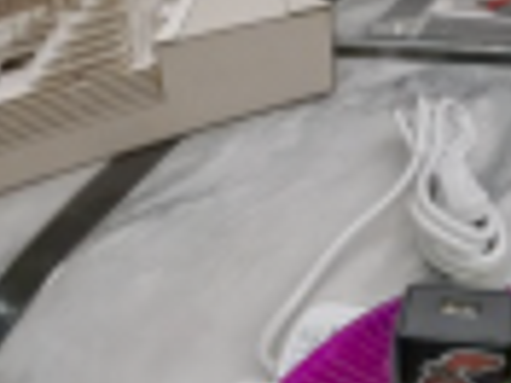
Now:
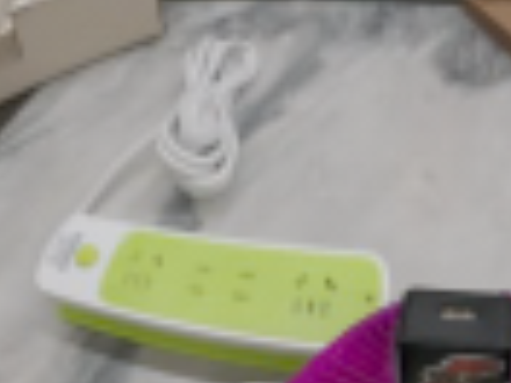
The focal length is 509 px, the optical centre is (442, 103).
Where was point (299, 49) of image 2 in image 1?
[504, 115]
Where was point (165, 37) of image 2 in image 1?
[336, 95]
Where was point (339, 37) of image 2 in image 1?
out of view
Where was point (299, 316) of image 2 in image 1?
out of view
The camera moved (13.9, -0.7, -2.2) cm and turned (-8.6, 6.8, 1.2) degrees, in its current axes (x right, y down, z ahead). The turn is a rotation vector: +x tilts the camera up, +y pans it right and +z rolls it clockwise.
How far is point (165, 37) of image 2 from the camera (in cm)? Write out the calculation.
In image 1: (336, 95)
Lens distortion: too large to triangulate
Depth ~ 49.1 cm
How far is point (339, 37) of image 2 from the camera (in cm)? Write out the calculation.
In image 1: out of view, so can't triangulate
Depth ~ 50.2 cm
